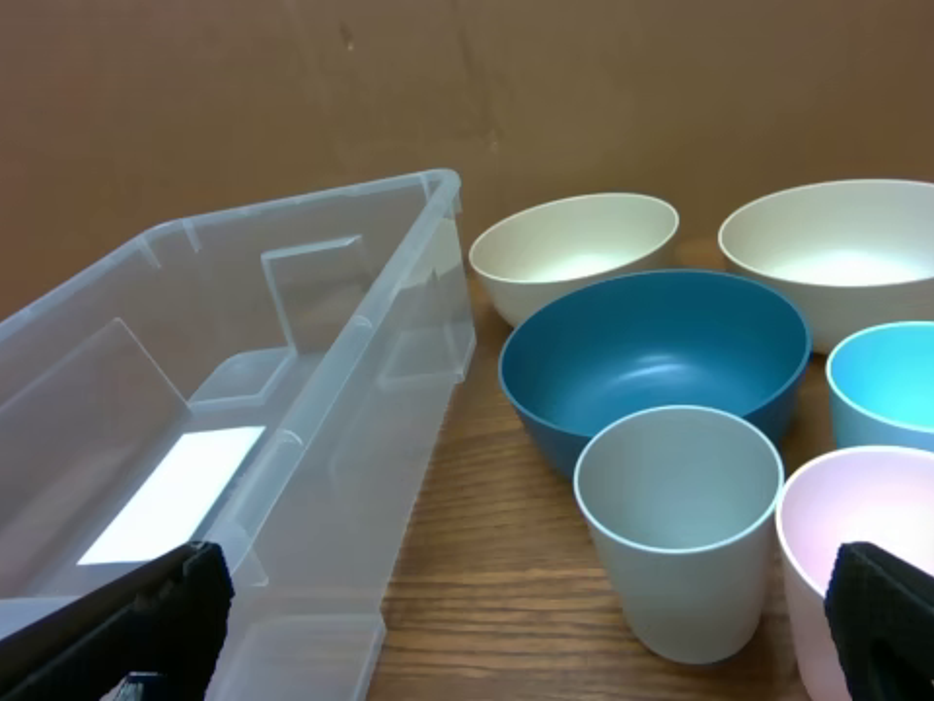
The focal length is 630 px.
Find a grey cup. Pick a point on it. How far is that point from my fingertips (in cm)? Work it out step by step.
Where the fingertips would meet: pixel (518, 580), depth: about 9.5 cm
Grey cup: pixel (680, 526), depth: about 28.1 cm
Ahead = object depth - fingertip depth = 28.1 - 9.5 = 18.6 cm
Right of the fingertips: about 7.2 cm
Down from the fingertips: about 4.5 cm
Distance = sqrt(ahead^2 + right^2 + down^2) = sqrt(18.6^2 + 7.2^2 + 4.5^2) = 20.4 cm
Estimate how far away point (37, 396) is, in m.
0.394
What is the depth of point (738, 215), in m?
0.471
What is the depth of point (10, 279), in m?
0.715
